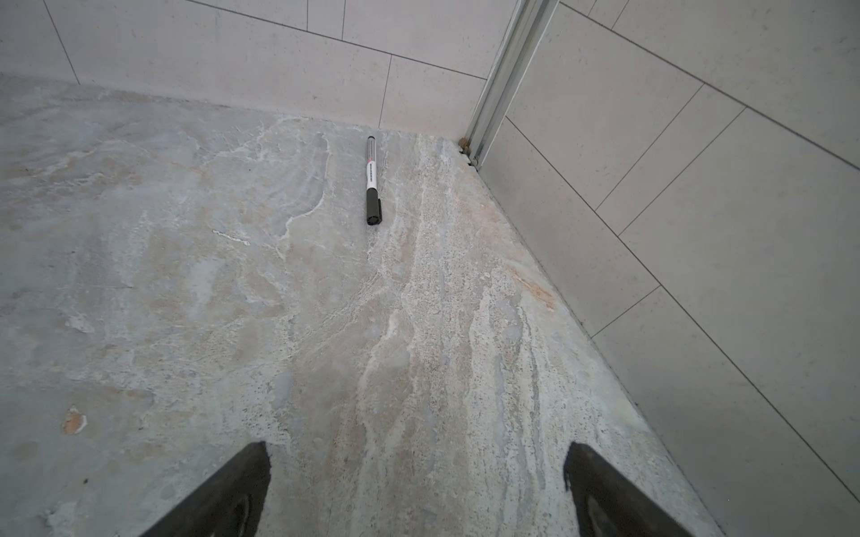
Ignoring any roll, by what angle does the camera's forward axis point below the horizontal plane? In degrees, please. 42 deg
